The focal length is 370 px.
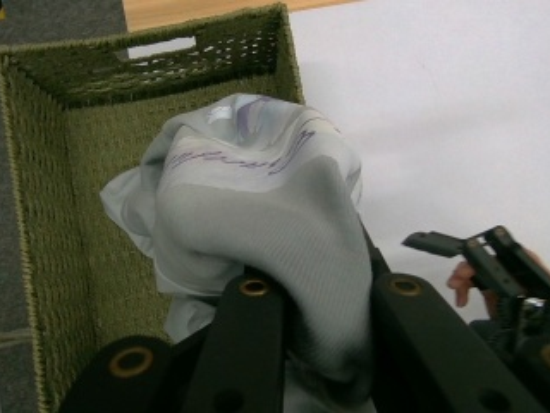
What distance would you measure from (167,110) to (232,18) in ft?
0.464

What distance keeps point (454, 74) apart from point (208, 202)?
1.559 ft

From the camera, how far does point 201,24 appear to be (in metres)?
0.339

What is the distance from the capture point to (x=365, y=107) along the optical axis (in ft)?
1.492

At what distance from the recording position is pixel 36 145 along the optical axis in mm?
350

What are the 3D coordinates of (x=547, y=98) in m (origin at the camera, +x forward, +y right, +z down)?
(0.472, 0.344, -0.136)

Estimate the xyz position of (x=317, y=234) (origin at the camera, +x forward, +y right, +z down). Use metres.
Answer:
(0.083, 0.009, 0.006)

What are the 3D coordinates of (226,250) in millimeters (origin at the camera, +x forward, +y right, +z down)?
(85, -11, 10)

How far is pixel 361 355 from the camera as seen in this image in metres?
0.072

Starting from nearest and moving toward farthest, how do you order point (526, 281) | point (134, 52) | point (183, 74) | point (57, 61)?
1. point (526, 281)
2. point (57, 61)
3. point (183, 74)
4. point (134, 52)

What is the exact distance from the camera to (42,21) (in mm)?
1128

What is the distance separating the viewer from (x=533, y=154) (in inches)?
18.28

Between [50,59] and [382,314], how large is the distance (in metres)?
0.389

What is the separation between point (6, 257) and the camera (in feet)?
3.623

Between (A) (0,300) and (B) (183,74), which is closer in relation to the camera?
(B) (183,74)

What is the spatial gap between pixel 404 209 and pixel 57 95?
1.354 ft

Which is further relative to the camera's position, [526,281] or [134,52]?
[134,52]

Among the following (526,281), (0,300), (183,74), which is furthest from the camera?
(0,300)

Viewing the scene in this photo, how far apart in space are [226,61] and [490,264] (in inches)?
12.60

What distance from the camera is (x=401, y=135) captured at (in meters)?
0.455

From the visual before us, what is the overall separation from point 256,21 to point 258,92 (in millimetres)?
98

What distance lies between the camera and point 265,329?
6.3cm
